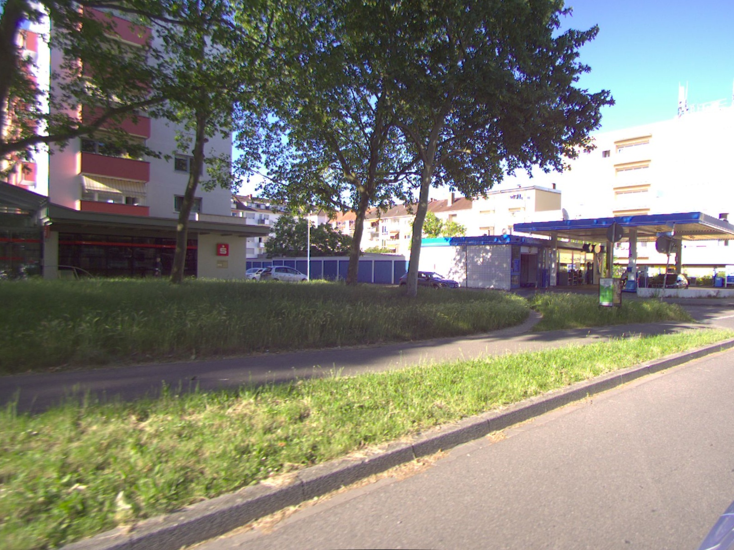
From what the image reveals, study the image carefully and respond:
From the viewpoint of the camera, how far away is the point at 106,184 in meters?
28.3

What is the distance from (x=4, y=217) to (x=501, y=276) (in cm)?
3387

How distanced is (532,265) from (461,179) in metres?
18.3

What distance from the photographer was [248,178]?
83.3 feet

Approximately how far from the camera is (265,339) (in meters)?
7.79

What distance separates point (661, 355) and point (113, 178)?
3058 centimetres

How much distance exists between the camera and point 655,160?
5606 centimetres

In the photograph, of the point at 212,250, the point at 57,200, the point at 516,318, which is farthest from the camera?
the point at 212,250

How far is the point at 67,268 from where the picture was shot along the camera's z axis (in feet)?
83.8

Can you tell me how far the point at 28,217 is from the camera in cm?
3036

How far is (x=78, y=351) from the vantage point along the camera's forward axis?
6345mm

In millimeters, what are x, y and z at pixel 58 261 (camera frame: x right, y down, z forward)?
(-17435, -754, 26535)

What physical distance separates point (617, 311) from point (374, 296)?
726cm

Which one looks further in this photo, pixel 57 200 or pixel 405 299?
pixel 57 200

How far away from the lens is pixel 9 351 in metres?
6.11

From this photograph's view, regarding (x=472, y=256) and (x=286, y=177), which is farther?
(x=472, y=256)

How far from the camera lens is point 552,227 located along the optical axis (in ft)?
120

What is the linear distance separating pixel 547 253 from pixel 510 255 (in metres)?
5.77

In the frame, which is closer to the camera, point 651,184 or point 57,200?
point 57,200

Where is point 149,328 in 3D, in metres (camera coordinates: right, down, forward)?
(-3.41, 0.81, 7.33)

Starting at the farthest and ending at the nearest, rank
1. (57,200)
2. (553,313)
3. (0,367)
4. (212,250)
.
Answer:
(212,250) > (57,200) > (553,313) > (0,367)

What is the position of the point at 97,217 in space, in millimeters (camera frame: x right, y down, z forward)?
(-14815, -3071, 25653)

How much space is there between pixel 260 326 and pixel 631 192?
6404cm
